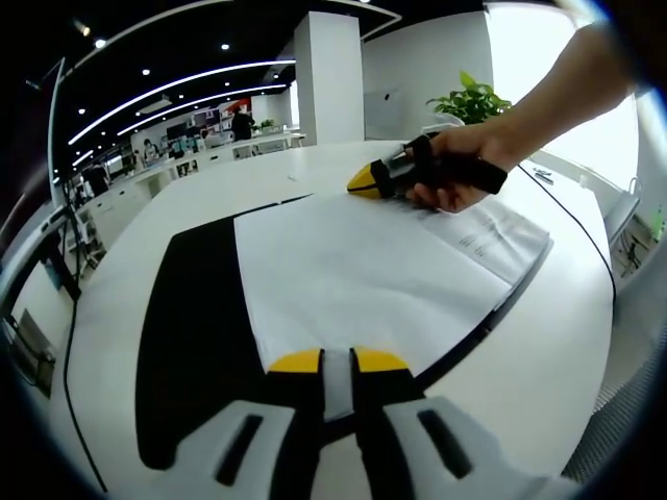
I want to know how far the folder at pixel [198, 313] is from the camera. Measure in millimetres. 151
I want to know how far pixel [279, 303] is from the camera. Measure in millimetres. 158
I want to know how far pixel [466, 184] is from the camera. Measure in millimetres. 213
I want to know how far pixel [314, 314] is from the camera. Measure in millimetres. 147
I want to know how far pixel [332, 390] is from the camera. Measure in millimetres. 98
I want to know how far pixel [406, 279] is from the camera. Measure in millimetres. 165
